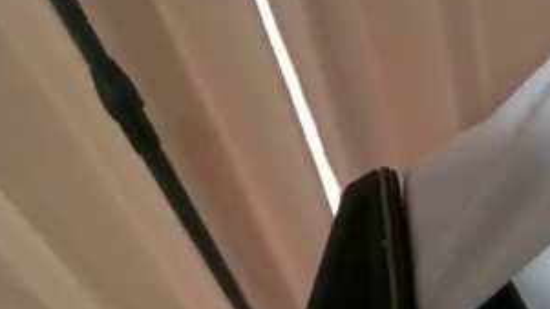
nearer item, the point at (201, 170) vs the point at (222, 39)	the point at (222, 39)
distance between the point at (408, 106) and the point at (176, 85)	34.3 centimeters
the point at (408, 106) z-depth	91.7 centimeters
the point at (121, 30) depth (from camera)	77.4 centimeters
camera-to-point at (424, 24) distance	82.6 centimeters
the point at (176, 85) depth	84.2 centimeters
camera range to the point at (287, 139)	87.6 centimeters
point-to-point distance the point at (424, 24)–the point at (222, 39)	27.4 centimeters
